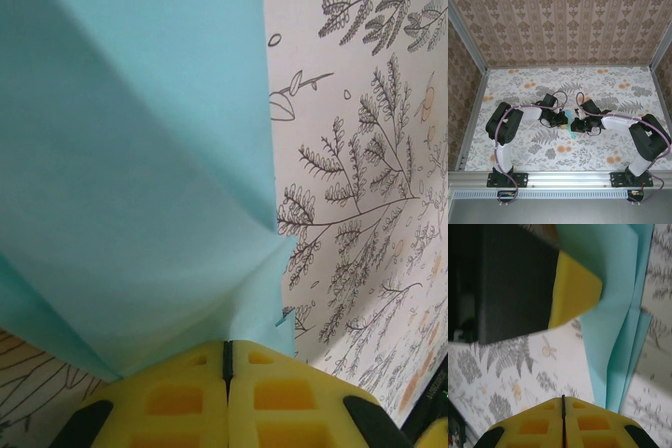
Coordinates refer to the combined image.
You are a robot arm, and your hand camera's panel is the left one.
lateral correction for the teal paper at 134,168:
left
